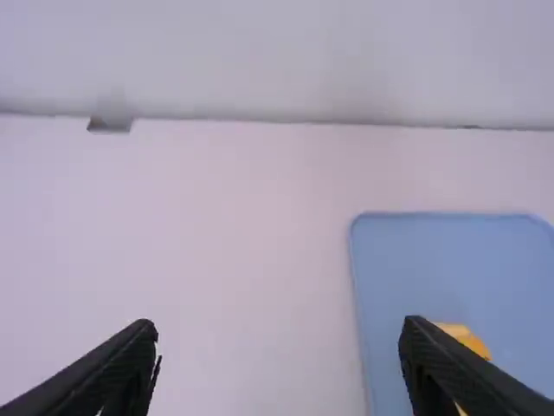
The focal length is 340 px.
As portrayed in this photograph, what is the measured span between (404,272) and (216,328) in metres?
0.226

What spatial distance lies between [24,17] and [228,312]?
0.447m

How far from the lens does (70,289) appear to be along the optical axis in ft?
1.247

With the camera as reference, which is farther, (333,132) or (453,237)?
(333,132)

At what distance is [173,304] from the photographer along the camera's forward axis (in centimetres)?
37.7

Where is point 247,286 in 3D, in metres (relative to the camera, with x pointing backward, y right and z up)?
(-0.393, -0.036, -0.086)

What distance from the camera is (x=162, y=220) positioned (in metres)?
0.435

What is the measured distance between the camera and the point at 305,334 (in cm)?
36.6

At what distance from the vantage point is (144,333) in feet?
0.286

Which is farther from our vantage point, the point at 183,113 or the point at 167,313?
the point at 183,113

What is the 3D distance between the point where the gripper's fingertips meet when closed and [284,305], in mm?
296

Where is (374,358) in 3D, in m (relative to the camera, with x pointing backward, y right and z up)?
(-0.349, 0.100, -0.151)

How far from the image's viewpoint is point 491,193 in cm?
48.1

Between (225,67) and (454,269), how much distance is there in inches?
15.91

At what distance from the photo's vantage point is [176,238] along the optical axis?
0.422 metres

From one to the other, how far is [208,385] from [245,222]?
0.191 m

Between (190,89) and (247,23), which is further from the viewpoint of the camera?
(190,89)

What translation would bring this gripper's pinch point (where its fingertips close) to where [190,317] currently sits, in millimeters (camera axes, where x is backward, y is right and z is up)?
(-275, -97, -80)

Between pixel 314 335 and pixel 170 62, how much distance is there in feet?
1.339

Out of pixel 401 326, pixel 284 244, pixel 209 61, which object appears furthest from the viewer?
pixel 209 61

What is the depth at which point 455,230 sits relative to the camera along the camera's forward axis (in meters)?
0.437

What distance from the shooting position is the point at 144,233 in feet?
1.389

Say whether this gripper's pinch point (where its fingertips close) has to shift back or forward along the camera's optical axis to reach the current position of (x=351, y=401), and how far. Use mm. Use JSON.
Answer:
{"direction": "forward", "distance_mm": 237}

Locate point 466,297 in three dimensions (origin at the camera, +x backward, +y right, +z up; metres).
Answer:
(-0.389, 0.217, -0.099)

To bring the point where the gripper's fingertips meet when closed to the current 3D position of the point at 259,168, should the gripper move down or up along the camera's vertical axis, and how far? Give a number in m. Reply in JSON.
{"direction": "up", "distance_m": 0.097}

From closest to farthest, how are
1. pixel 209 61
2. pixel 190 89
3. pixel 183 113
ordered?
1. pixel 209 61
2. pixel 190 89
3. pixel 183 113

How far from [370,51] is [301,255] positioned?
0.950 feet
